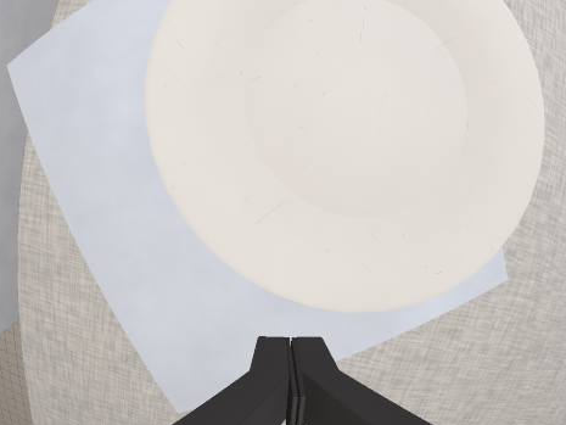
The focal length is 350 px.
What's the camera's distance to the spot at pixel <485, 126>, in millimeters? Approximately 184 mm.
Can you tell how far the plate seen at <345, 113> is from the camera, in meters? Approximately 0.184 m.
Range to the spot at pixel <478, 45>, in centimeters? Approximately 17.4 cm.
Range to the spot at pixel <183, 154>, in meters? Approximately 0.170 m.
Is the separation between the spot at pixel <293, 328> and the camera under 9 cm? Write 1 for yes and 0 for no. 0
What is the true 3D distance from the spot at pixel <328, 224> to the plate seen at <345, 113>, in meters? Approximately 0.061 m.
